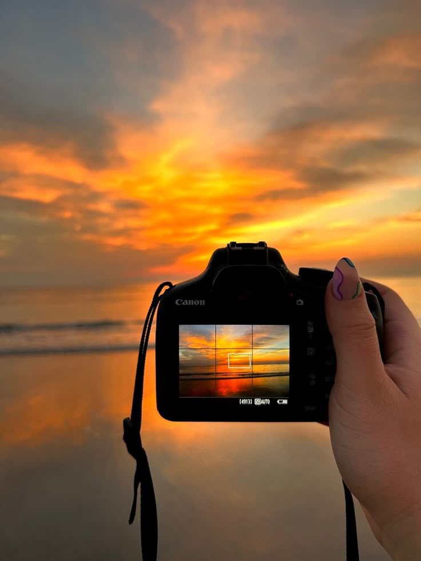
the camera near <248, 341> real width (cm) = 13.3
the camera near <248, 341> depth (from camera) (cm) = 35.6
